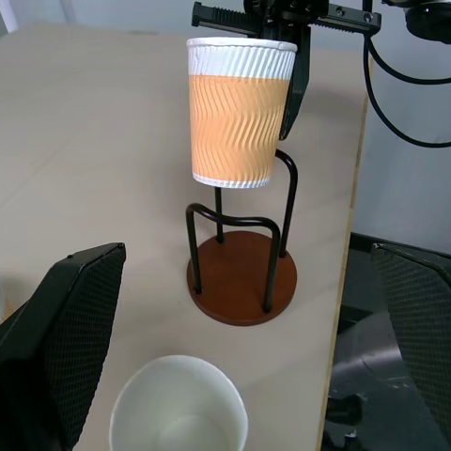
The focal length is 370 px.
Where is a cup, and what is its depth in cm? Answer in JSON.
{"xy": [179, 404], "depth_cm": 25.2}
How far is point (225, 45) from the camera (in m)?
0.21
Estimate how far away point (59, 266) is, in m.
0.08
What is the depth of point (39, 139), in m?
0.54
